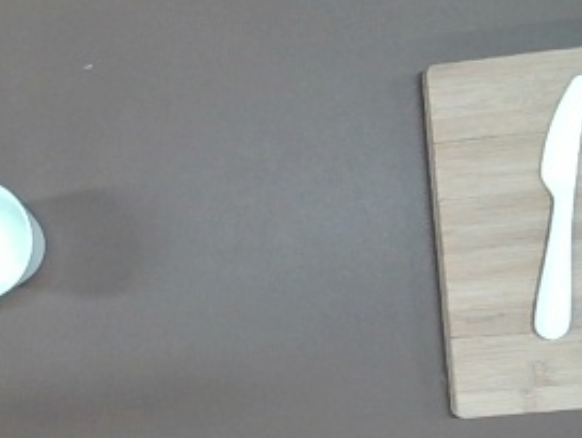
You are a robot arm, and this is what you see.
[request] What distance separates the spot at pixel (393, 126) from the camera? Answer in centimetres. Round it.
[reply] 60cm
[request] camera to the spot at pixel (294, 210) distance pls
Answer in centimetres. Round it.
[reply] 59cm
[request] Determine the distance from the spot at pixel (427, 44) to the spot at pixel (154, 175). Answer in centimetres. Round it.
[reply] 21cm
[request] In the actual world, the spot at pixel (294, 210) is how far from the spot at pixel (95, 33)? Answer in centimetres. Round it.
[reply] 19cm
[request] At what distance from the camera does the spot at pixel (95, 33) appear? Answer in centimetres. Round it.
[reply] 59cm
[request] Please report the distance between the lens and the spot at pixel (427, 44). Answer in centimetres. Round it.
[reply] 61cm
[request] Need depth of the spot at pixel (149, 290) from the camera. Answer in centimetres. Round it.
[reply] 58cm
